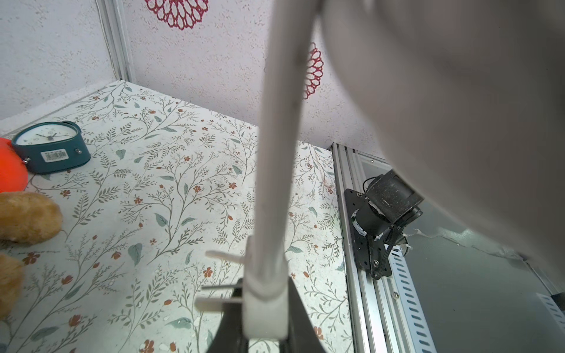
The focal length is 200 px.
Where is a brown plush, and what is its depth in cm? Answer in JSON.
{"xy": [36, 224], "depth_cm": 26.3}
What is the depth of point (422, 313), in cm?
34.9
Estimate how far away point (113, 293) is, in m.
0.264
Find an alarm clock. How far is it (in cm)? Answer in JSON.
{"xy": [50, 147], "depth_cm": 33.3}
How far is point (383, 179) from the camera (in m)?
0.369
